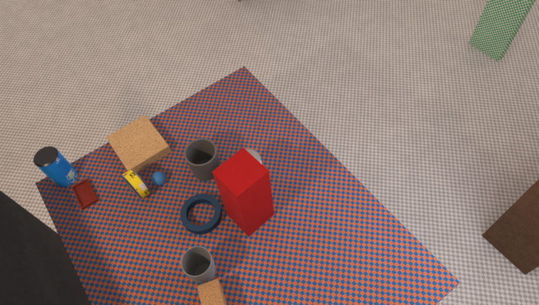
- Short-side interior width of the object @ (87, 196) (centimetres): 4.1 centimetres
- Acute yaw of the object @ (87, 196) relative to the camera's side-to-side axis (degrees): 56°
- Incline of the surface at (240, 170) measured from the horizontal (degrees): 0°
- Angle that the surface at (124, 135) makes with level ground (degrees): 0°
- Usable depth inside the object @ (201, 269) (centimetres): 9.4 centimetres
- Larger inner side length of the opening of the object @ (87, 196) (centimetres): 7.5 centimetres
